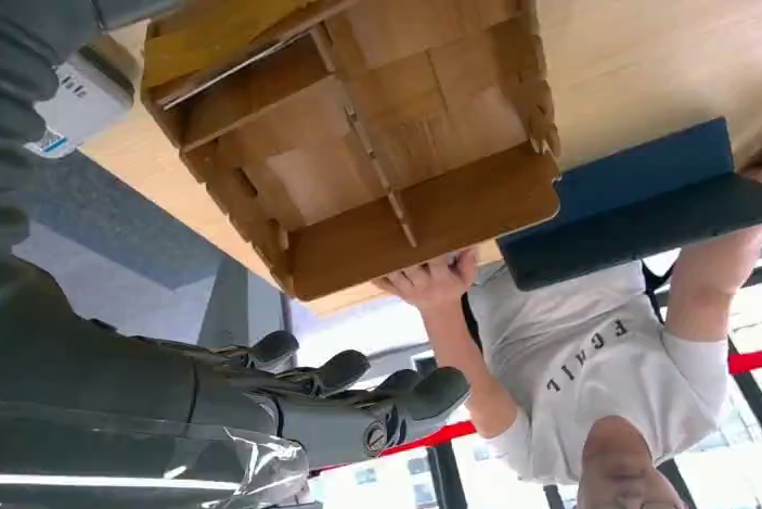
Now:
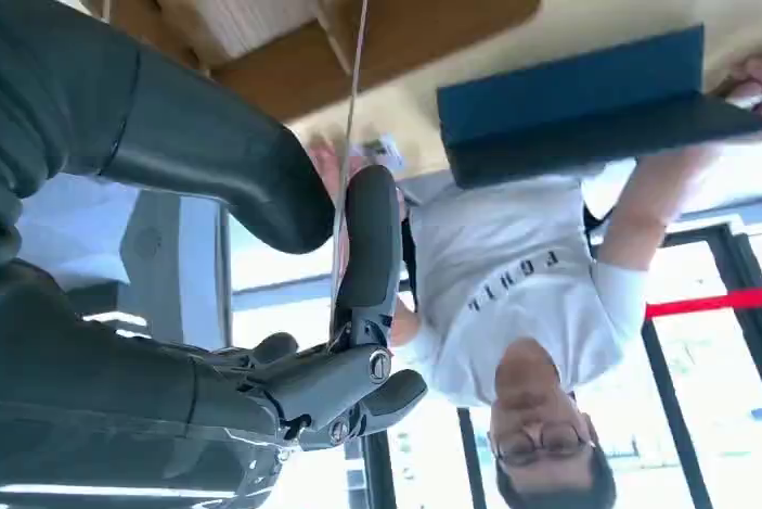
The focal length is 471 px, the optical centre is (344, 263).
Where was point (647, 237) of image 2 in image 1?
[713, 308]
